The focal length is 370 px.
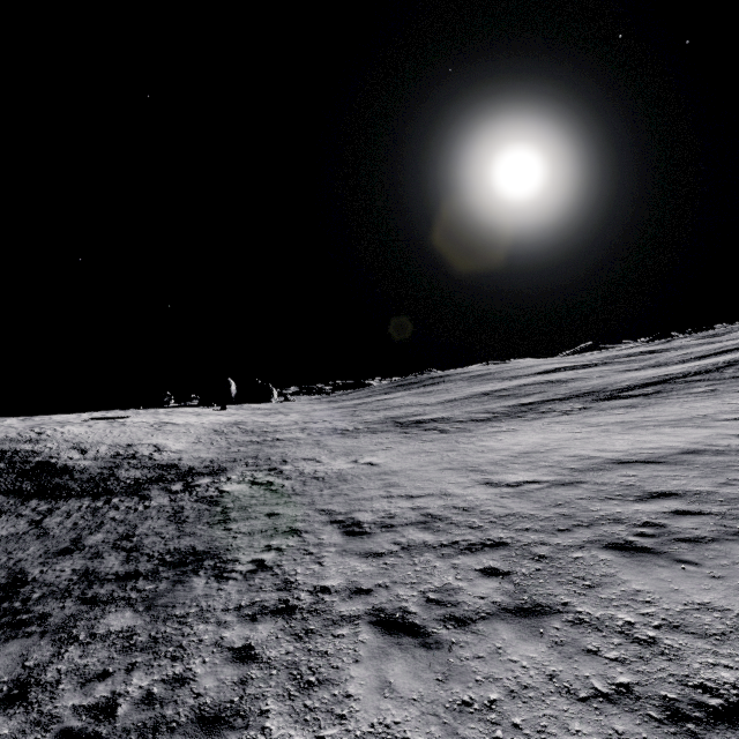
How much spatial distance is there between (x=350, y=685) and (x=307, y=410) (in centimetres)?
6367

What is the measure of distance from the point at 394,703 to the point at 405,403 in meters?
43.9

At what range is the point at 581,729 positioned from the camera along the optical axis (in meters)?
3.39

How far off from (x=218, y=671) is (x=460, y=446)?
47.6 ft

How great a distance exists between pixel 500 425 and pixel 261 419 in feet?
123

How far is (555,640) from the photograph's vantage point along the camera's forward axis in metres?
4.52

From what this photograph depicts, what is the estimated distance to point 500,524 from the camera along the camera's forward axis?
8.16 meters

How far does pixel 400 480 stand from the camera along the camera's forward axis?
44.8 ft

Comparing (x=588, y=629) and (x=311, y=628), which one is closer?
(x=588, y=629)

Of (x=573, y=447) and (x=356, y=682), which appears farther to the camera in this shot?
(x=573, y=447)

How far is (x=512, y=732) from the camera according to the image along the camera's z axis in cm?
348

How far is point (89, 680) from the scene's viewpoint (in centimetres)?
563

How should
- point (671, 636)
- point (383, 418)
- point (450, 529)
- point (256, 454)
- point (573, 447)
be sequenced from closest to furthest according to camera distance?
point (671, 636)
point (450, 529)
point (573, 447)
point (256, 454)
point (383, 418)

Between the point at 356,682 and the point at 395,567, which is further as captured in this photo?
the point at 395,567

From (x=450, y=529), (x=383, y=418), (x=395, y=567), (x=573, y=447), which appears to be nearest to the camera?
(x=395, y=567)

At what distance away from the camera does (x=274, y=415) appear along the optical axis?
60.6m

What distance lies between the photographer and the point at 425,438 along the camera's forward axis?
877 inches

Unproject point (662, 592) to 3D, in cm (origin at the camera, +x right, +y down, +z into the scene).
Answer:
(395, 302, 499)

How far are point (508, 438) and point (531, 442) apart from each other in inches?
77.9

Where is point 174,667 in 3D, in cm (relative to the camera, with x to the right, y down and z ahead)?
(-289, 444, 549)

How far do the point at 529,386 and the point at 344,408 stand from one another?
29052mm

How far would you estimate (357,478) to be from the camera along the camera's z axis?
50.0 ft

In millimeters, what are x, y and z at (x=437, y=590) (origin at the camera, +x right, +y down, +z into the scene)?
(1113, 3644, 6090)
